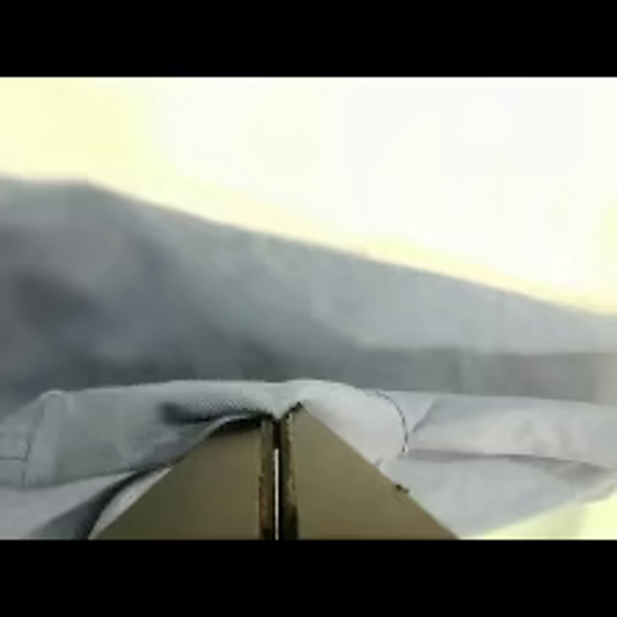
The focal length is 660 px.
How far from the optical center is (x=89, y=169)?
20.6 cm

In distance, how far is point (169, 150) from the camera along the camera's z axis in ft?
0.724

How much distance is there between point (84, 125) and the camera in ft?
0.659

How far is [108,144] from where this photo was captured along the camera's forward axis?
0.207m

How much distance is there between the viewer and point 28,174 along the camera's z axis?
197 mm

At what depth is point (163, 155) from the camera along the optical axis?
0.220 meters

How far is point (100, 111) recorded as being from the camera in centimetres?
20.3

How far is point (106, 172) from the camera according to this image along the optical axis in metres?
0.210

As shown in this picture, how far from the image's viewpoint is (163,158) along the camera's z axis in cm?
22.0
